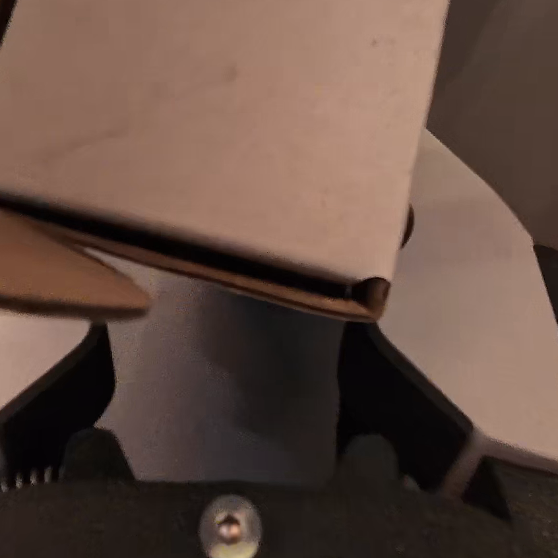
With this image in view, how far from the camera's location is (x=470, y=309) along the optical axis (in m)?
0.082

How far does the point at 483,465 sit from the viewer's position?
2.70 inches

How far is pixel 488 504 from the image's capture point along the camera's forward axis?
0.068 meters

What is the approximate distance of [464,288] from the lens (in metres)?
0.085

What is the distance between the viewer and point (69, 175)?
0.055 metres

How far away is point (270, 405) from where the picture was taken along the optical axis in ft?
0.542

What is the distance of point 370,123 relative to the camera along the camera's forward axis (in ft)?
0.179

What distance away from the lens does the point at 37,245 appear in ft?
0.173

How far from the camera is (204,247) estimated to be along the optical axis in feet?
0.186
